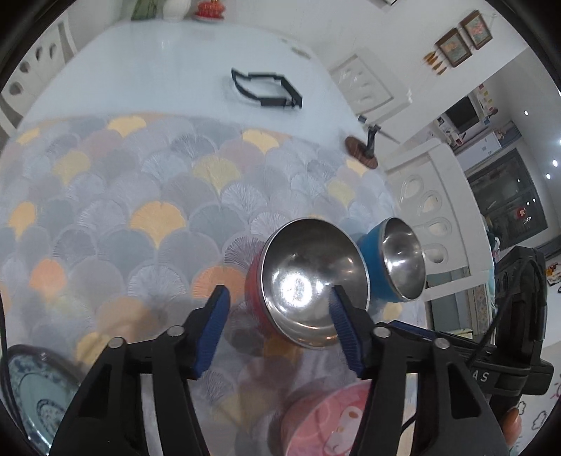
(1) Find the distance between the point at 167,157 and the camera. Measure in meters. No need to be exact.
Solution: About 0.22 meters.
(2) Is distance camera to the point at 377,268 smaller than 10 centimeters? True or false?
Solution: False.
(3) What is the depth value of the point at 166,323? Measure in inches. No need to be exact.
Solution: About 6 inches.
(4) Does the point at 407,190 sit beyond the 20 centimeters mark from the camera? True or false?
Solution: True.
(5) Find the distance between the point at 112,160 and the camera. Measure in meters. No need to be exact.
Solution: About 0.18 meters.
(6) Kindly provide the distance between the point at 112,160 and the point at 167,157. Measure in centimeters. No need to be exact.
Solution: About 7 centimeters.
